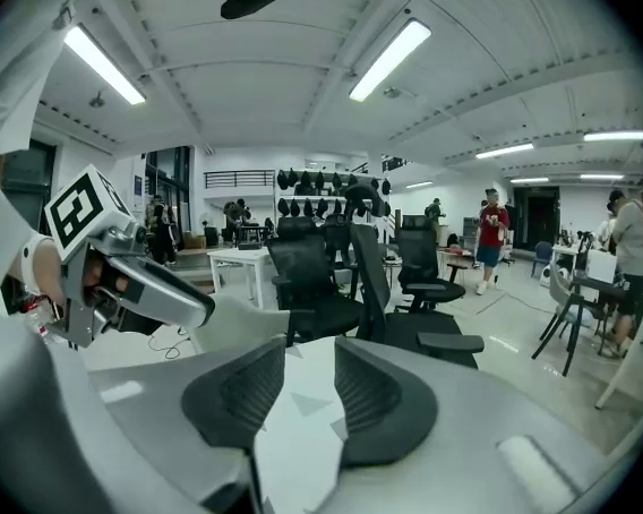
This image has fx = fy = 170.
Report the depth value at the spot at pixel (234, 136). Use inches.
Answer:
93.0 inches
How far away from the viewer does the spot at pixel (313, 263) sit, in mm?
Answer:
1442 millimeters
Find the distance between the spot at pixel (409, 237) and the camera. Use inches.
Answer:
69.0 inches
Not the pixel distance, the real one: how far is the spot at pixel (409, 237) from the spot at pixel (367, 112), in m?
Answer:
2.041 meters
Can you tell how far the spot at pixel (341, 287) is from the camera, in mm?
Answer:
1514 millimeters
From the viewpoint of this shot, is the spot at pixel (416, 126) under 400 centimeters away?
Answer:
yes
